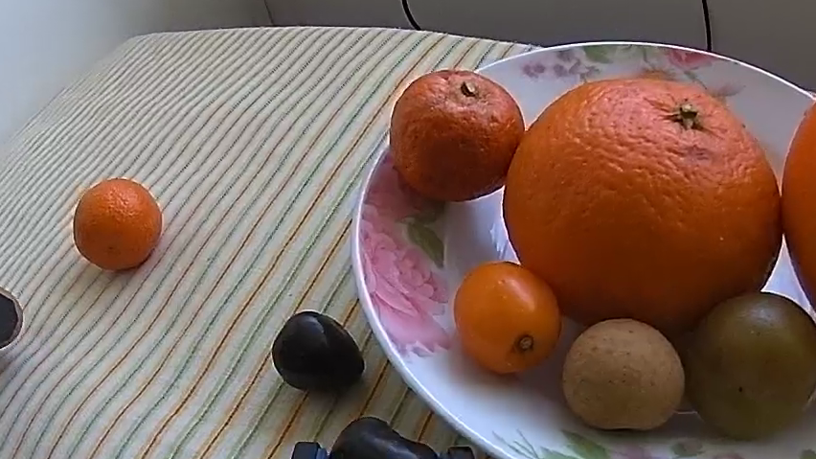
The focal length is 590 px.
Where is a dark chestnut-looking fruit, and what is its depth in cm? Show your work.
Pixel: (317, 352)
Edges: (276, 334), (360, 376)
Apparent size = sqrt((360 - 276)^2 + (376 - 334)^2) = 94 px
Physical size: about 2.5 cm
Distance from the camera = focal length * physical size / apparent size = 590 * 2.5 / 94 = 15.7 cm
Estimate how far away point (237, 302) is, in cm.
19.7
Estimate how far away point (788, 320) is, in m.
0.10
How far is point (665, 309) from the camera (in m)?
0.12
